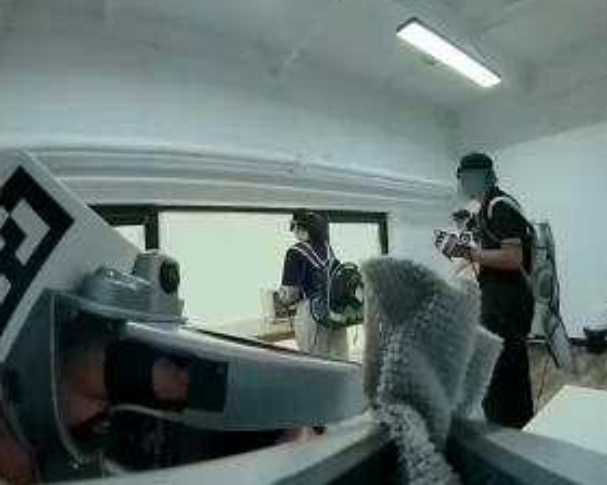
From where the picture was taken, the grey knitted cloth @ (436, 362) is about 0.089 m away.
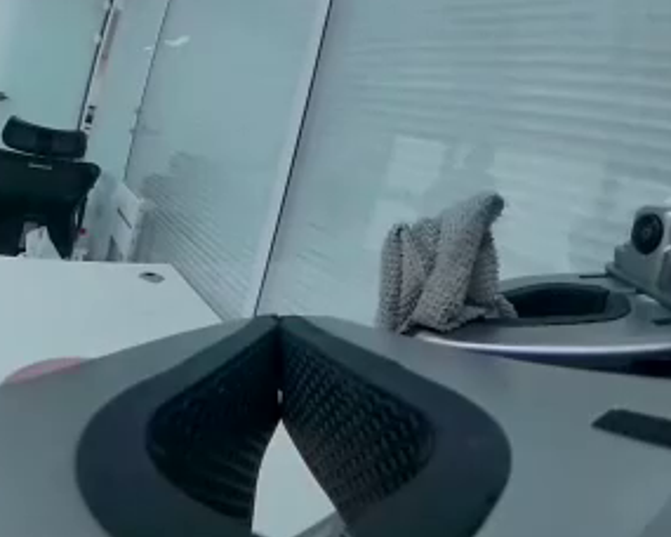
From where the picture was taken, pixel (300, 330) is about 0.109 m away.
